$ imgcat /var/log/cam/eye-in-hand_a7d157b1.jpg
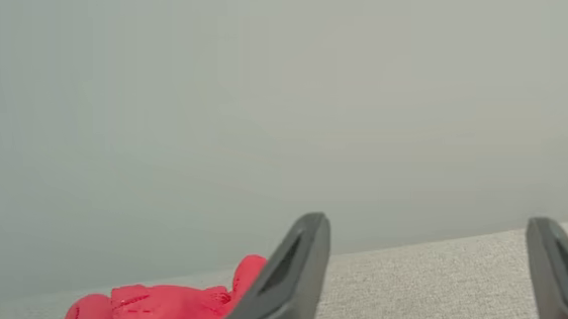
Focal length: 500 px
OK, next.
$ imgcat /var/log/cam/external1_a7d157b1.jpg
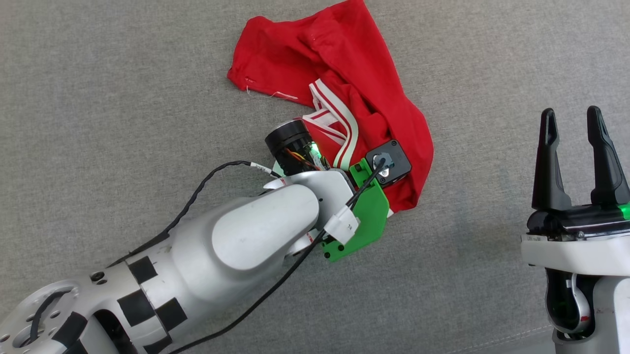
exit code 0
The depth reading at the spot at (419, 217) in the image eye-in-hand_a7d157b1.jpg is 24.8 inches.
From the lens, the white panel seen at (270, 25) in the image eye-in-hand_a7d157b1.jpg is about 22.7 inches away.
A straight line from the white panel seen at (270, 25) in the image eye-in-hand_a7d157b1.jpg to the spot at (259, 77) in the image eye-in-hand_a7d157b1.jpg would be 2.4 inches long.
